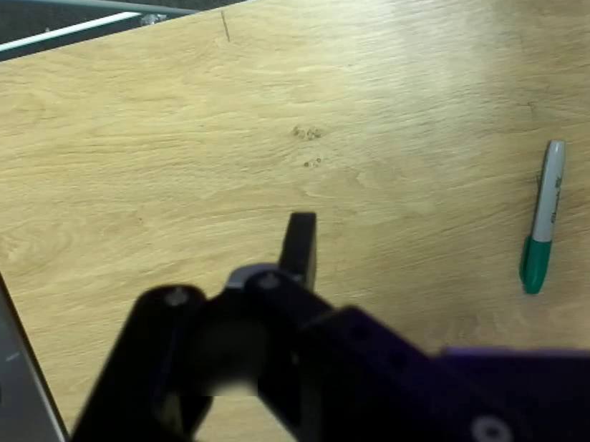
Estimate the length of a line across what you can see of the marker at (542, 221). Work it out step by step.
Real size ≈ 13.7 cm
Opposite edges: (528, 294), (559, 141)
Size in pixels = √((559 - 528)² + (294 - 141)²) = 156 px
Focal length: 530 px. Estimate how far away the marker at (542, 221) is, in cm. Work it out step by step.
Distance = focal length × real size / size in pixels = 530 × 13.7 / 156 = 46.5 cm
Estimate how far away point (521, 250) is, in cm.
46.1
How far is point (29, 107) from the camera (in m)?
0.46
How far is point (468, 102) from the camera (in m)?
0.43
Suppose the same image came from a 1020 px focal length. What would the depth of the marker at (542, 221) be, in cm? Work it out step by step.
Distance = focal length × real size / size in pixels = 1020 × 13.7 / 156 = 89.6 cm
